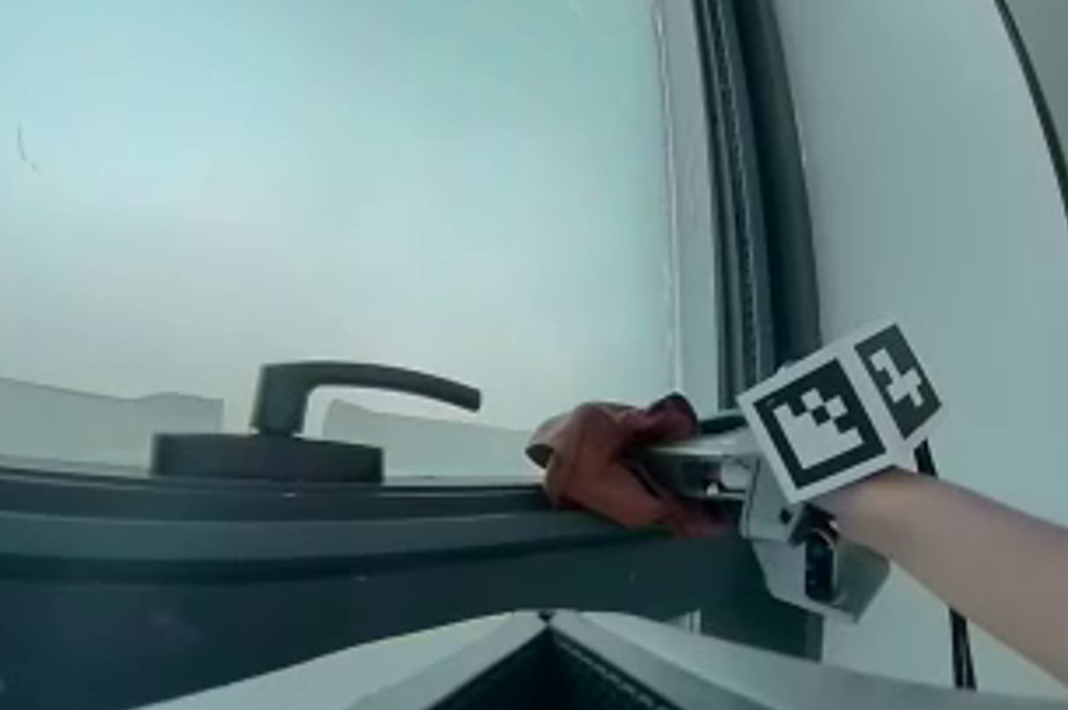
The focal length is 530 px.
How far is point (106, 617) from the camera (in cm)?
16.9
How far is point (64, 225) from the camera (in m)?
0.22
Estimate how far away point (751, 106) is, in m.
0.54
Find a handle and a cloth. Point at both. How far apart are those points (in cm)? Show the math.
Handle: pixel (281, 400), depth ≈ 25.6 cm
Cloth: pixel (583, 449), depth ≈ 33.1 cm
Difference in the image plane ≈ 16.4 cm
Depth difference = 33.1 - 25.6 = 7.5 cm
Straight-line distance = sqrt(difference in the image plane^2 + depth difference^2) = sqrt(16.4^2 + 7.5^2) = 18.0 cm
